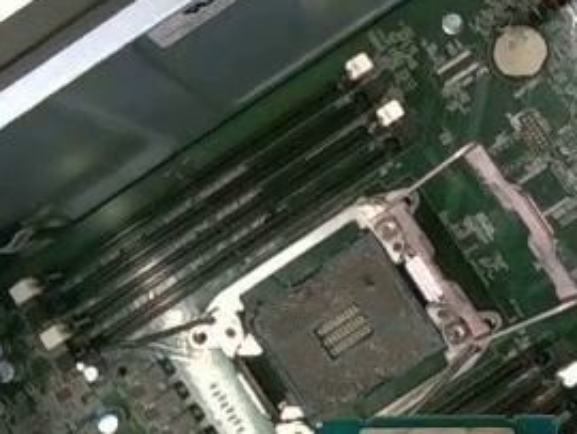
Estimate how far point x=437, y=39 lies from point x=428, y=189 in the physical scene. 5.7 cm
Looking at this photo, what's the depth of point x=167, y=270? 32.8 cm
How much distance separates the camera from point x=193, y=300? 32.8 cm
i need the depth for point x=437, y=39 31.9 cm
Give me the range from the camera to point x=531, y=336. 31.2 cm
